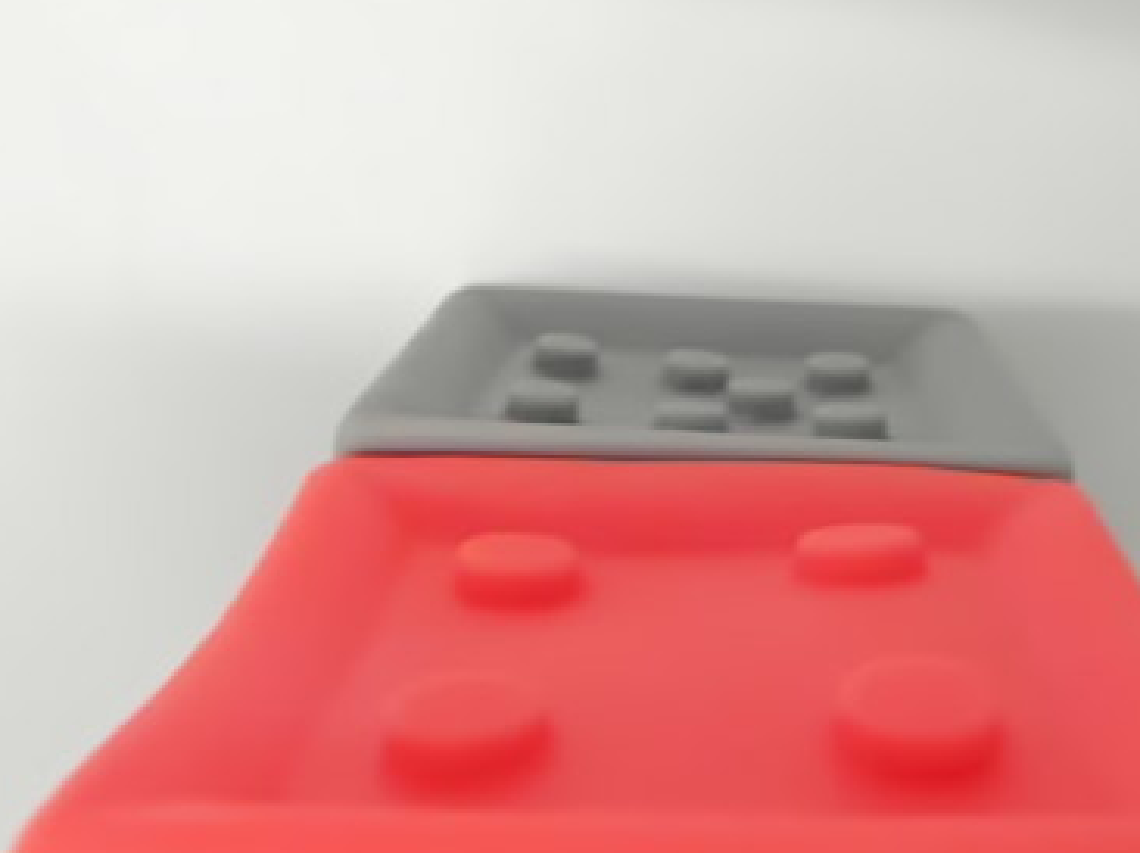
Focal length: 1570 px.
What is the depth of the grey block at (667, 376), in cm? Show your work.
True span ≈ 5.2 cm
Endpoints: (386, 368), (1015, 388)
Apparent span = sqrt((1015 - 386)^2 + (388 - 368)^2) = 629 px
Depth = focal length * true span / apparent span = 1570 * 5.2 / 629 = 13.0 cm
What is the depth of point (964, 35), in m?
0.15
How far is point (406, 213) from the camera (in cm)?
15.8
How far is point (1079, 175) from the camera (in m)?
0.16
